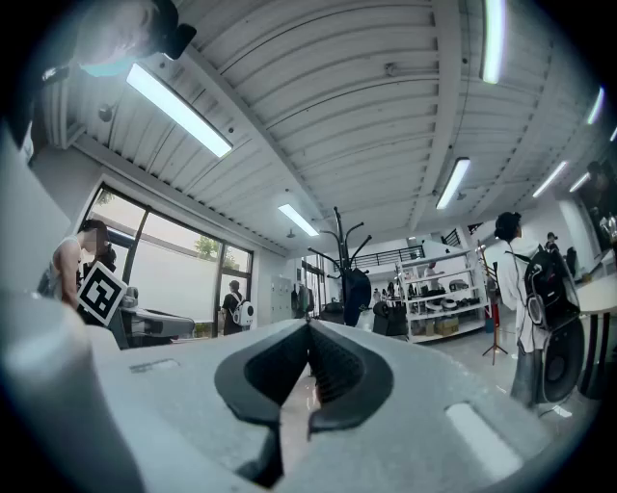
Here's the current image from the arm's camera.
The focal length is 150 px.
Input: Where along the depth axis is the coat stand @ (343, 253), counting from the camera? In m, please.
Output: 0.79
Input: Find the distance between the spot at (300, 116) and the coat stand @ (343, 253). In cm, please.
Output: 141
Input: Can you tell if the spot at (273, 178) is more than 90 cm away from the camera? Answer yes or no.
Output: yes
